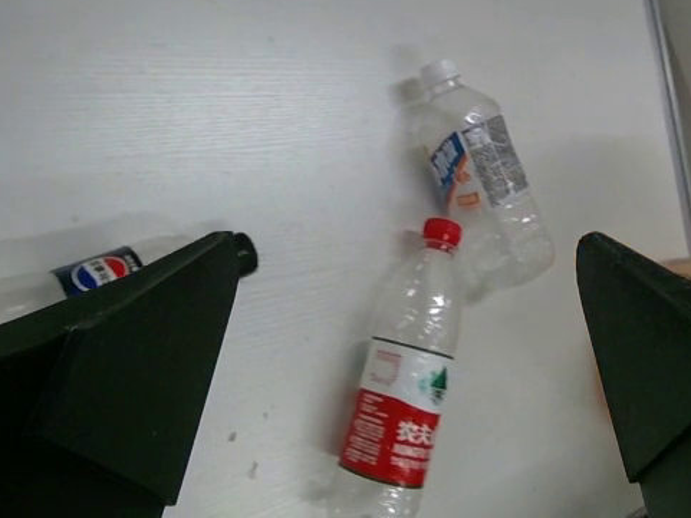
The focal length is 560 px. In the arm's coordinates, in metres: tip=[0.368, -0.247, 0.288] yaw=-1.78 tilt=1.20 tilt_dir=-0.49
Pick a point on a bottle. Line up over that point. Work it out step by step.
Bottle: at (405, 380)
Spot straight below the gripper: (186, 282)
Offset right in the image ≈ 0.134 m
Offset up in the image ≈ -0.067 m
Image right, in the arm's axes = (cos(yaw), sin(yaw)) = (cos(-1.78), sin(-1.78)) = (-0.208, -0.978)
Image up, in the arm's axes = (-sin(yaw), cos(yaw)) = (0.978, -0.208)
Move = offset right × image right + offset up × image up = 0.134 × (-0.208, -0.978) + (-0.067) × (0.978, -0.208) = (-0.093, -0.117) m
New position = tip + move = (0.368, -0.247) + (-0.093, -0.117) = (0.275, -0.364) m
Distance to move = √((-0.093)² + (-0.117)²) = 0.149 m
Lined up before moving (within 0.02 m)? 0.149 ≥ 0.02, so no
